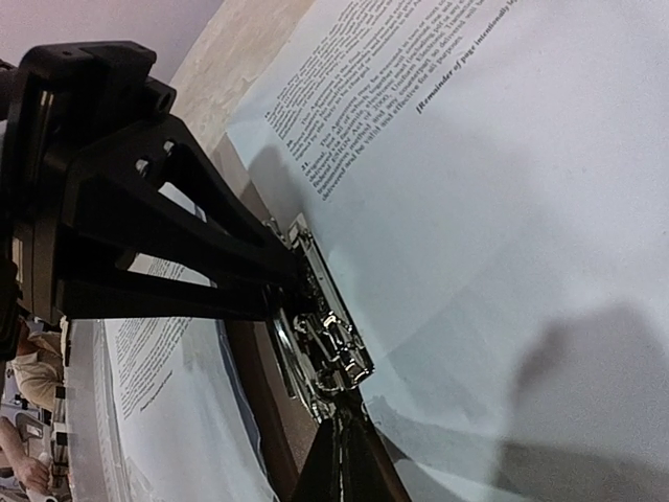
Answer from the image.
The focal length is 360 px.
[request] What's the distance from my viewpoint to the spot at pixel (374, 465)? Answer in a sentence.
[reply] Measured from the camera, the spot at pixel (374, 465) is 6.7 cm away.
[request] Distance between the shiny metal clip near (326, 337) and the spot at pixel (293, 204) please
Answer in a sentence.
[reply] Taking depth into account, the shiny metal clip near (326, 337) and the spot at pixel (293, 204) are 6.1 cm apart.
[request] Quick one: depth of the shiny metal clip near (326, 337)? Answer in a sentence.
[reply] The camera is separated from the shiny metal clip near (326, 337) by 10.9 cm.
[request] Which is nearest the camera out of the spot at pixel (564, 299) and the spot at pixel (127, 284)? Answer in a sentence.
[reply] Looking at the spot at pixel (564, 299) and the spot at pixel (127, 284), the camera sits closer to the spot at pixel (564, 299).
